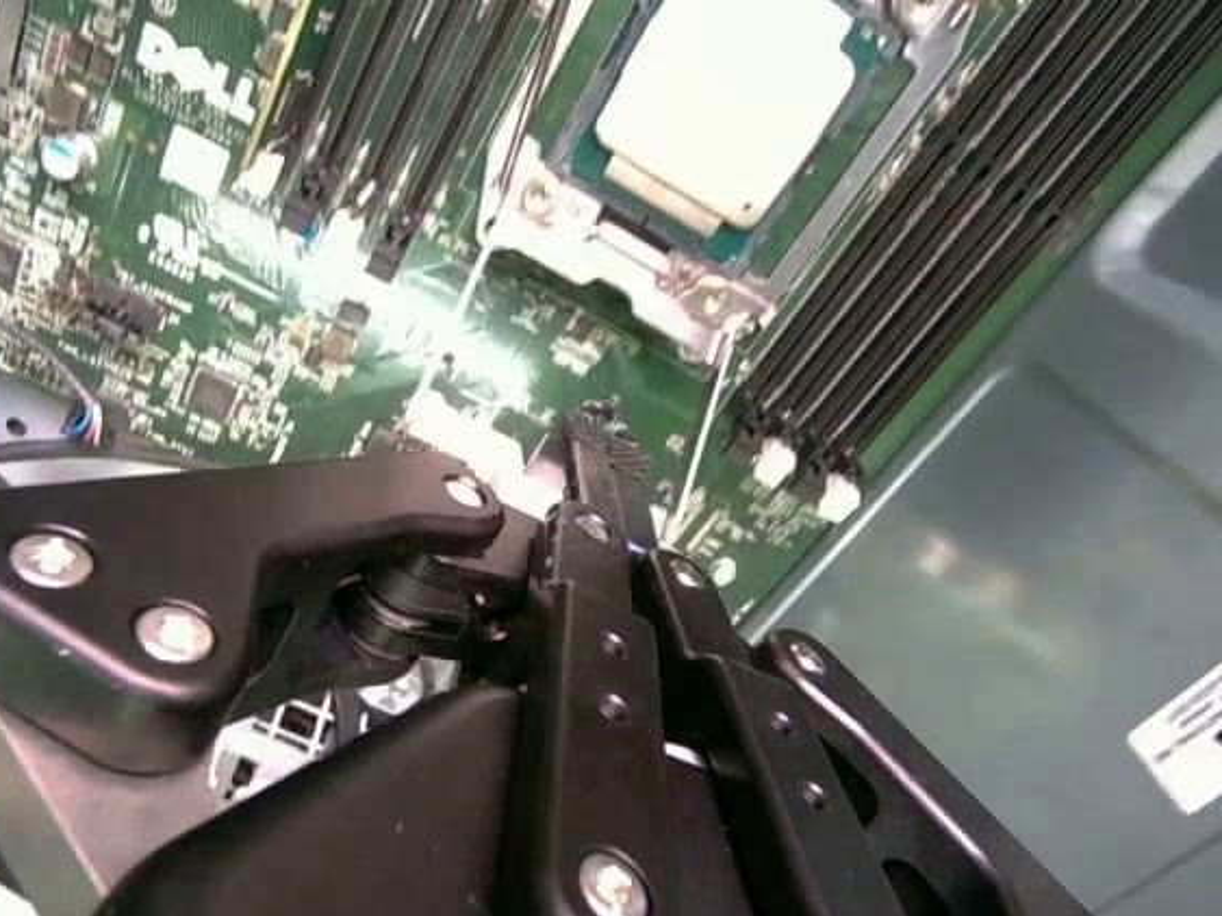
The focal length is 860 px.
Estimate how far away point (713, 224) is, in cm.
19.0
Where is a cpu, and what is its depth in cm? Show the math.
Location: (721, 98)
Edges: (641, 39), (813, 146)
Apparent size = √((813 - 641)² + (146 - 39)²) = 203 px
Real size ≈ 4.2 cm
Distance from the camera = focal length · real size / apparent size = 860 · 4.2 / 203 = 17.8 cm
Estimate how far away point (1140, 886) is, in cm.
12.8
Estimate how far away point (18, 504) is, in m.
0.075
